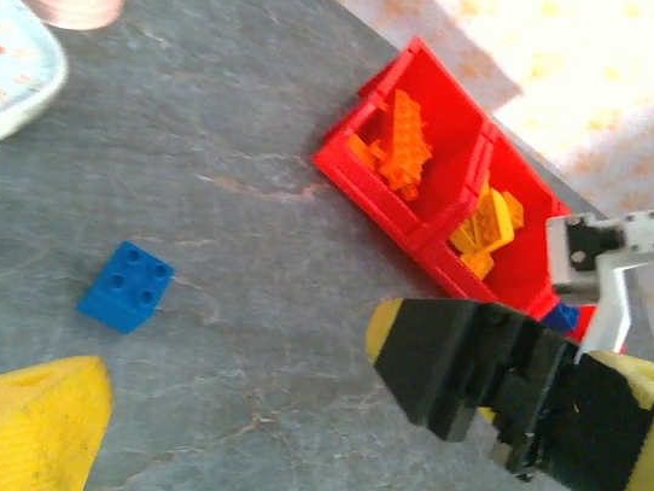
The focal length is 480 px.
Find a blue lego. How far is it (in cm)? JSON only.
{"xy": [130, 285], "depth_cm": 24.3}
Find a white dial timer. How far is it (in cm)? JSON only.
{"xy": [10, 68], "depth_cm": 25.8}
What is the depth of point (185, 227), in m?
0.319
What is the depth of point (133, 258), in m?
0.248
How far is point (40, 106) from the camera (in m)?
0.263
